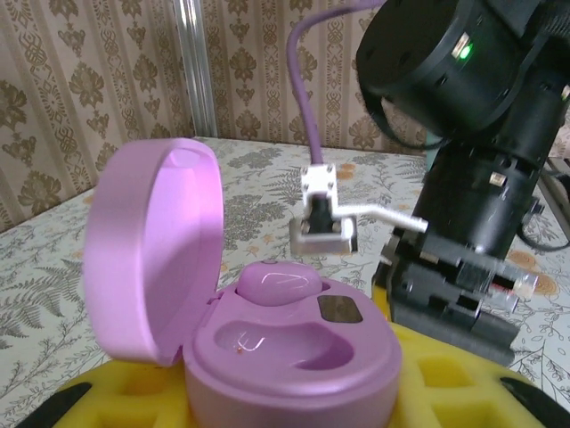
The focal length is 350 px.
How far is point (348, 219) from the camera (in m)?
0.20
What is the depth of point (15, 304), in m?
0.35
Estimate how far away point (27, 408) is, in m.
0.25
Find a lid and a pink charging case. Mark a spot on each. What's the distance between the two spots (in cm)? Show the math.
Lid: at (155, 231), depth ≈ 7.2 cm
Pink charging case: at (288, 348), depth ≈ 6.5 cm
Gap in the image plane ≈ 3.5 cm
Depth gap = 7.2 − 6.5 = 0.7 cm
Straight-line distance = √(gap in the image plane² + depth gap²) = √(3.5² + 0.7²) = 3.6 cm
